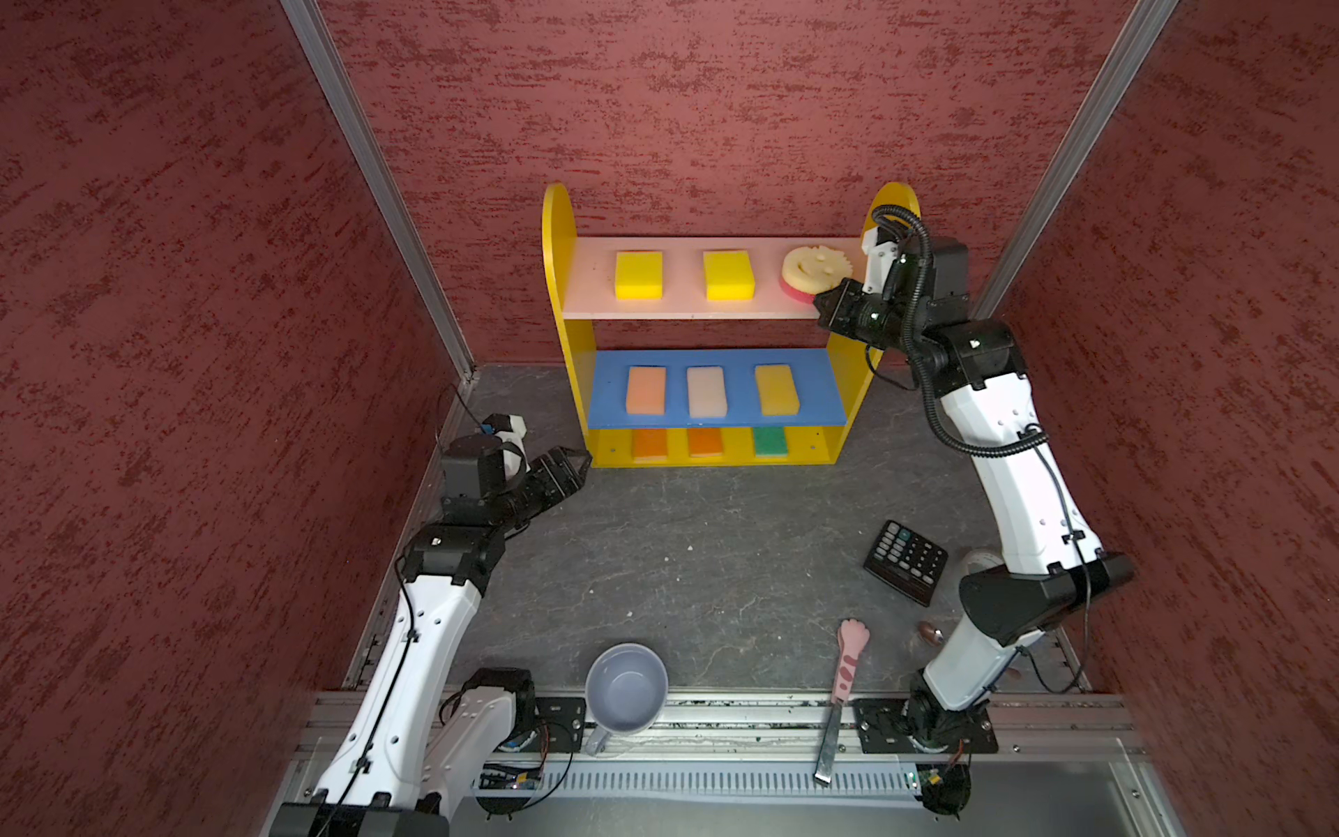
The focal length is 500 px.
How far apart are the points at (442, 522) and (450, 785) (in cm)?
25.3
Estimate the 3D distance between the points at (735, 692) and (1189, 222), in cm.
92.9
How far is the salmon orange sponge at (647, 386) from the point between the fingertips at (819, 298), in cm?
38.0
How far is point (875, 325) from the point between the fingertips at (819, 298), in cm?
14.7
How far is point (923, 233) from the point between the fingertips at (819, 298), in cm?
24.3
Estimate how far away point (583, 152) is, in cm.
87.3
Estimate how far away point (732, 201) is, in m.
0.936
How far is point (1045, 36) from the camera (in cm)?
75.4
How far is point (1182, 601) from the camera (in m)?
0.685
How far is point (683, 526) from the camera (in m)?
0.966
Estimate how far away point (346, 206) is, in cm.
83.9
